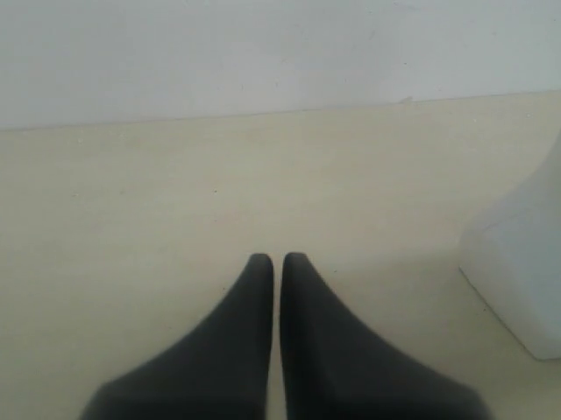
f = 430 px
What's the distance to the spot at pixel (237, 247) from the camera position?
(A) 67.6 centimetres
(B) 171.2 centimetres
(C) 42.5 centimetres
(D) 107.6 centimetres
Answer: C
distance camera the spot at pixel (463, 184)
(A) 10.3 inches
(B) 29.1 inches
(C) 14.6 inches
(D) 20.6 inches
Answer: D
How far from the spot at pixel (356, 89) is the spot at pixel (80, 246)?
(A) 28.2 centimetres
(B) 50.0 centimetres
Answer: B
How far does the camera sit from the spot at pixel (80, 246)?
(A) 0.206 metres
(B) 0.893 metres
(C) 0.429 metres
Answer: C
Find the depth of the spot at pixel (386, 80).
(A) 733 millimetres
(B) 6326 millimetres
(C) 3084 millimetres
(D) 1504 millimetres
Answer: A
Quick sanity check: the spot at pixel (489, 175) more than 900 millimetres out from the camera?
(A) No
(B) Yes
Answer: A
